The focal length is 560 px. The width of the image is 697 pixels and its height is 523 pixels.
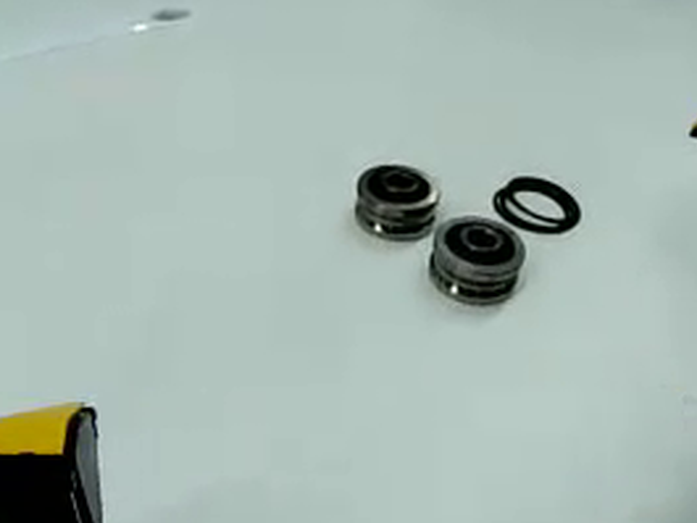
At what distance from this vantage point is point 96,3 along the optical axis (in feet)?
1.82

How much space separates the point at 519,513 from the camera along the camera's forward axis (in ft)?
0.54

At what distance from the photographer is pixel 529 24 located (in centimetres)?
60.6

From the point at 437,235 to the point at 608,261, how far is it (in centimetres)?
9.7

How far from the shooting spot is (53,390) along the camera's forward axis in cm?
18.8

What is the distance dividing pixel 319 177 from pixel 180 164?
0.08 metres

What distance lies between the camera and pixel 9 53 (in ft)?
1.40

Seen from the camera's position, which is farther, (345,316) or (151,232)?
(151,232)

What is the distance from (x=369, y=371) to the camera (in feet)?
0.69

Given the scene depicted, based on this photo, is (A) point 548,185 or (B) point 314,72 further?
(B) point 314,72

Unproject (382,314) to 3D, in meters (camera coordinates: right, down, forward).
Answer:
(0.014, 0.022, 0.235)

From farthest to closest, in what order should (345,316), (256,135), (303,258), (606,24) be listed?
1. (606,24)
2. (256,135)
3. (303,258)
4. (345,316)

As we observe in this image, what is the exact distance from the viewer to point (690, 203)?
1.029 feet

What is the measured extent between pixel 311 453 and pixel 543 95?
36.2 cm

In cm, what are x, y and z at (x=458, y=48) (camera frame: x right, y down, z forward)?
(10.6, -20.5, 50.4)

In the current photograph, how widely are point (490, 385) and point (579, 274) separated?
88mm

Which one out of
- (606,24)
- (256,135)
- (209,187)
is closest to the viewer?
(209,187)

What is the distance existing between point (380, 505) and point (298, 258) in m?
0.12

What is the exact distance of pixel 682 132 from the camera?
39.8 centimetres

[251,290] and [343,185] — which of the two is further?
[343,185]

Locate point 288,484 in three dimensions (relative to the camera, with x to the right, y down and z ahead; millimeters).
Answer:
(-21, 74, 173)

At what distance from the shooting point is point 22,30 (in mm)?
477

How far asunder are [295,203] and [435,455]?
0.512ft
